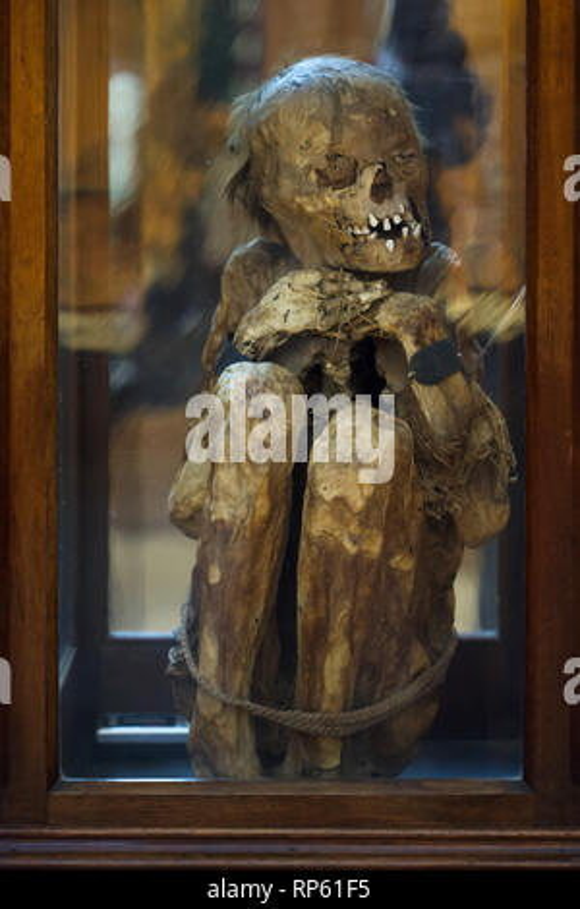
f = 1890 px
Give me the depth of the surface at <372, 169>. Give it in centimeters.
Roughly 165.7 cm.
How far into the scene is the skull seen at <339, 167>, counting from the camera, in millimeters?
1659 mm, roughly.
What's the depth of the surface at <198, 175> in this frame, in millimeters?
Roughly 1726 mm from the viewpoint.
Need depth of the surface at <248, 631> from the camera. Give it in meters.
It's about 1.628 m away.
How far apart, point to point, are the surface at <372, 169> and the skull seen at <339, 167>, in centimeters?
Just about 2.9 cm.
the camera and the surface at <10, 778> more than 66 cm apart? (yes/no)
Yes
